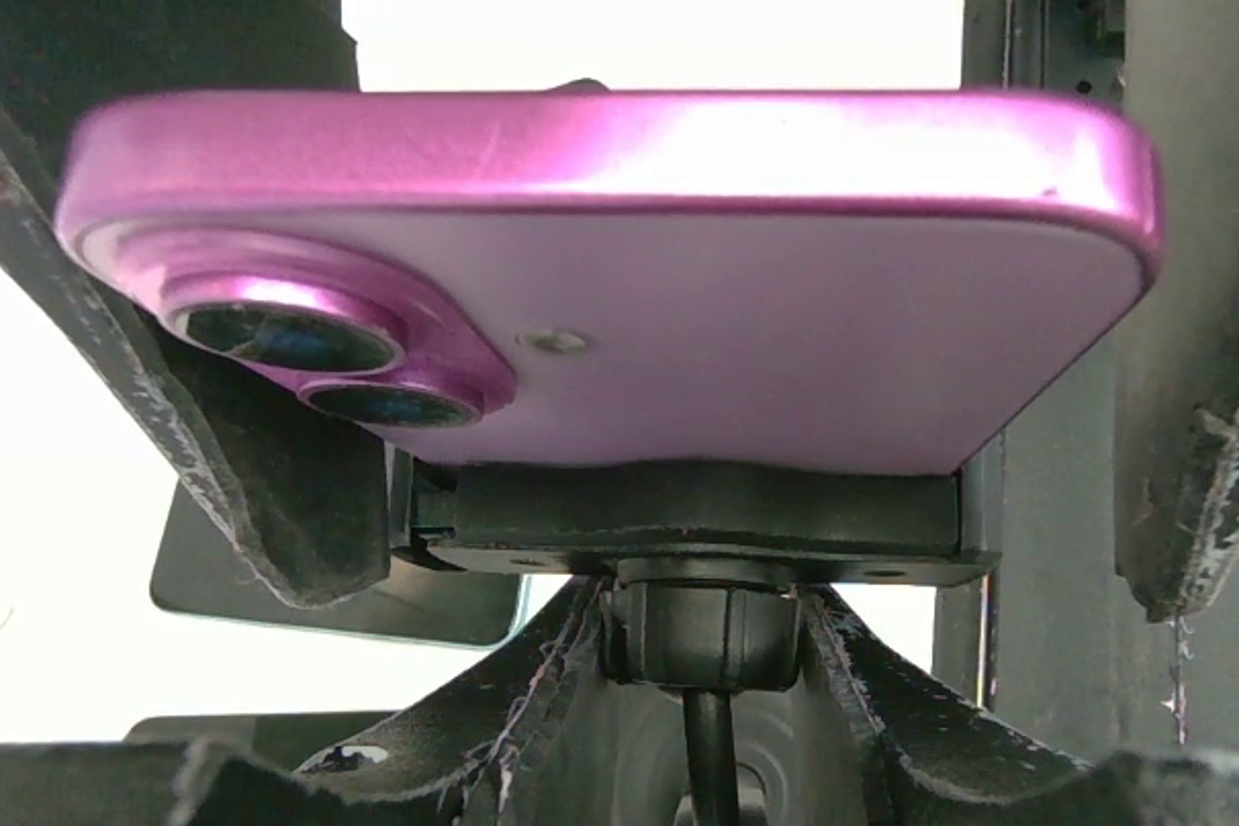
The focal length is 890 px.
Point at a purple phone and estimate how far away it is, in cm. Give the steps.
Pixel: (581, 279)
Edge pixels: (109, 283), (1148, 283)
Span in the image = 1148 − 109 = 1039 px
Real span ≈ 6.9 cm
Depth = focal length × real span / span in the image = 890 × 6.9 / 1039 = 5.9 cm
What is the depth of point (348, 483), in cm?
10.0
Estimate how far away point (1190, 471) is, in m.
0.070
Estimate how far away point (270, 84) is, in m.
0.088
